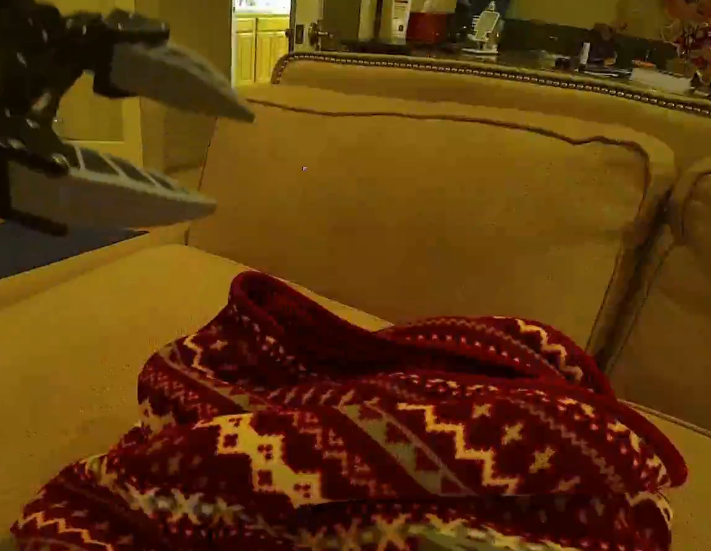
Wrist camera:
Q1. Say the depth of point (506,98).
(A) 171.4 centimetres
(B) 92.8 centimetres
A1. (B)

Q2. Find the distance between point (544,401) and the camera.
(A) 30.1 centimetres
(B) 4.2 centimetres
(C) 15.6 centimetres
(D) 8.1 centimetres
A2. (A)

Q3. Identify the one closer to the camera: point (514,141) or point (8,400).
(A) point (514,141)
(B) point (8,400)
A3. (B)

